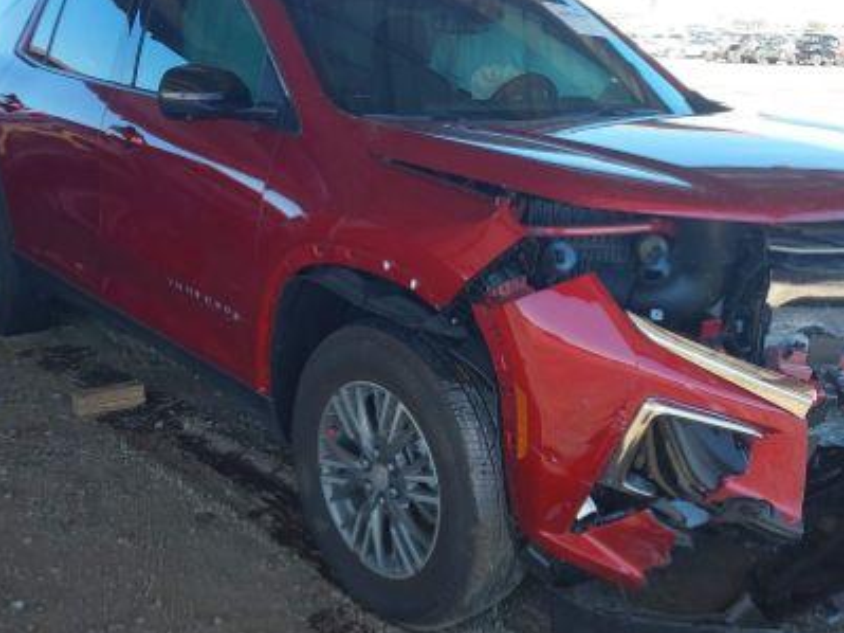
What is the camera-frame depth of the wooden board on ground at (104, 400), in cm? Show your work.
Edges: (71, 407), (146, 393)
Actual size across the line of sight ≈ 31.4 cm
Size in the image = √((146 − 71)² + (407 − 393)²) = 76 px
Focal length ≈ 980 px
Distance = focal length × actual size / size in the image = 980 × 31.4 / 76 = 404.9 cm
